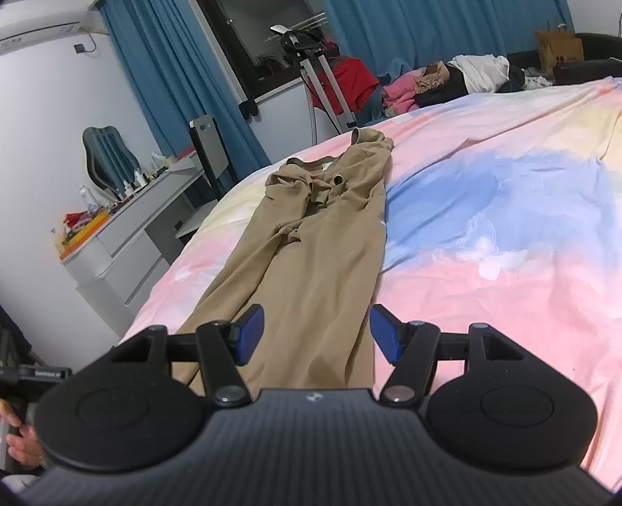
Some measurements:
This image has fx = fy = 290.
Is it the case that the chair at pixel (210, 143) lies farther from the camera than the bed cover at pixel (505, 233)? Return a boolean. True
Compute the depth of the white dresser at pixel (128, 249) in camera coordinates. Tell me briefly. Looks like 1175 mm.
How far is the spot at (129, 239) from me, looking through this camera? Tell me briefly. It's roughly 1213 mm from the lens.
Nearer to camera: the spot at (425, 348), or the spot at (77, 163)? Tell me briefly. It looks like the spot at (425, 348) is nearer.
